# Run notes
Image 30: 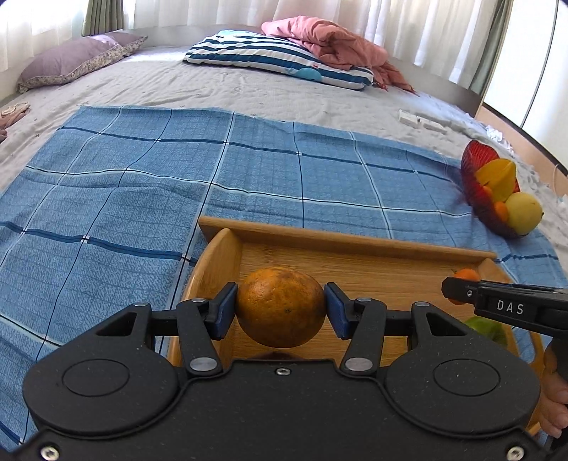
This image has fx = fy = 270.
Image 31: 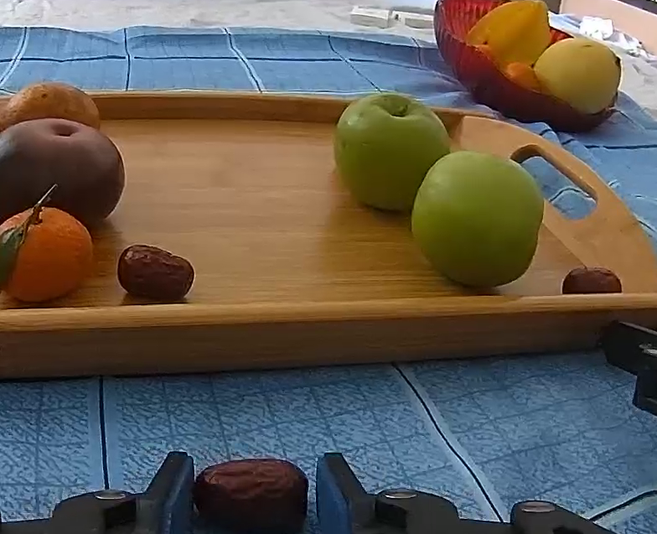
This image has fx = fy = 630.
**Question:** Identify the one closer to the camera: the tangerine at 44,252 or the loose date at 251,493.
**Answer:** loose date

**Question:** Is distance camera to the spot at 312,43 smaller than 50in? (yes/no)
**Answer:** Yes.

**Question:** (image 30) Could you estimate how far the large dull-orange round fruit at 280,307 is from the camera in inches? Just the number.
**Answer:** 4.8

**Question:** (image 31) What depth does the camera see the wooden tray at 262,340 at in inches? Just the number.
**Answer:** 8.2

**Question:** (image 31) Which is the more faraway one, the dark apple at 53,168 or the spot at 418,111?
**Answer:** spot at 418,111

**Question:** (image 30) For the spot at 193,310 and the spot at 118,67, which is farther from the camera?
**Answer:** spot at 118,67

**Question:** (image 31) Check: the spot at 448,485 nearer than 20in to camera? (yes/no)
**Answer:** Yes.

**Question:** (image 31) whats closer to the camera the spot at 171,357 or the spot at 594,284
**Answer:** spot at 171,357

